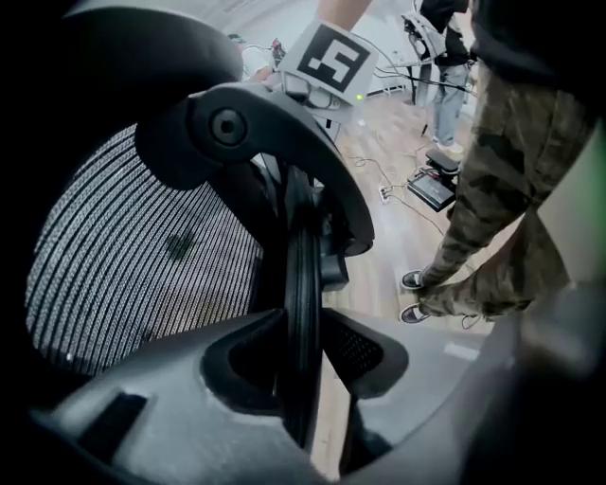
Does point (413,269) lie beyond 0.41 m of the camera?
Yes

